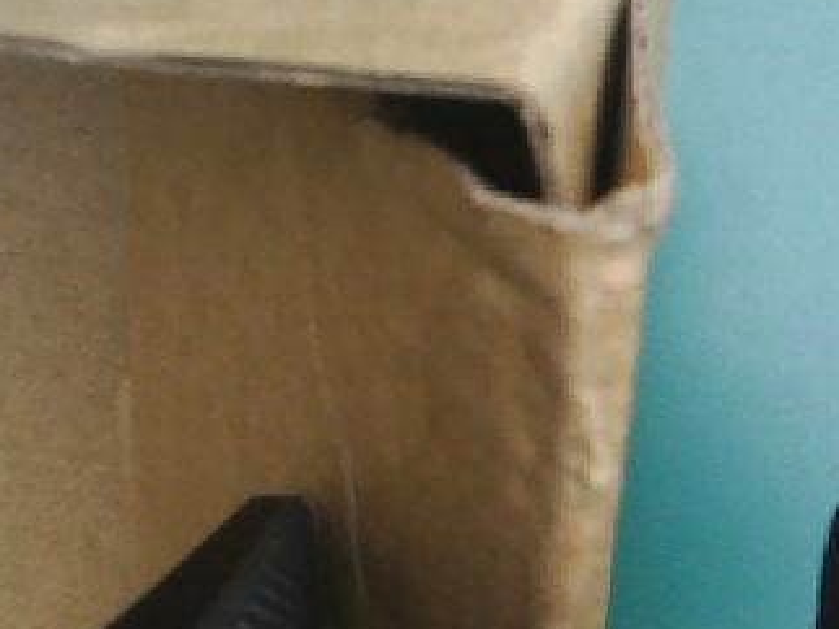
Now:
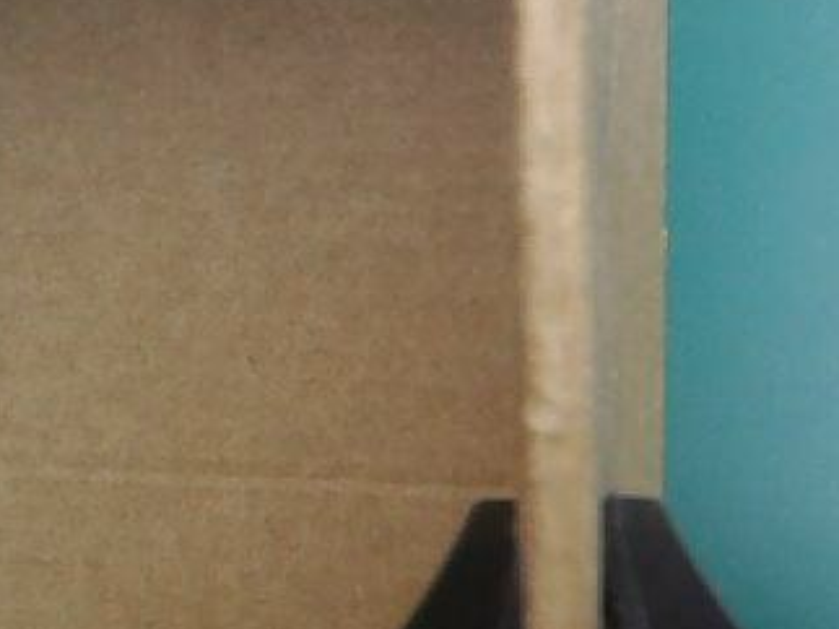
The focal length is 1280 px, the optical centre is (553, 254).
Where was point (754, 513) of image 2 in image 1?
[766, 200]
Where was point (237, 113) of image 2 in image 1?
out of view
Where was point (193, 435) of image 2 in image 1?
out of view
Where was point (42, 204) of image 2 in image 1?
out of view
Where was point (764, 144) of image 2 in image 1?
out of view
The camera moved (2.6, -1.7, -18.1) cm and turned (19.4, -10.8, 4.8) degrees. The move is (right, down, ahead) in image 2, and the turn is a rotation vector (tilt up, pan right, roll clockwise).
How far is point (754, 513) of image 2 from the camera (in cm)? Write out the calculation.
Same point in image 1: (766, 200)
Lens distortion: small
Without the rotation = (766, 200) rotated by (-19.4, 10.8, -4.8) degrees = (1056, 624)
Disparity in x = 1056 - 754 = 302 px
Pixels from centre = 1056 - 553 = 503 px
Depth = (focal length * move right - pixels from centre * move ahead) / disparity = (1280 * 2.6 - 503 * (-18.1)) / 302 = (3328 - (-9104.3)) / 302 = 12432.3 / 302 = 41.2 cm
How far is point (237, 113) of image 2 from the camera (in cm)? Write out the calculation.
Same point in image 1: out of view, so can't triangulate
Estimated depth ≈ 15.9 cm
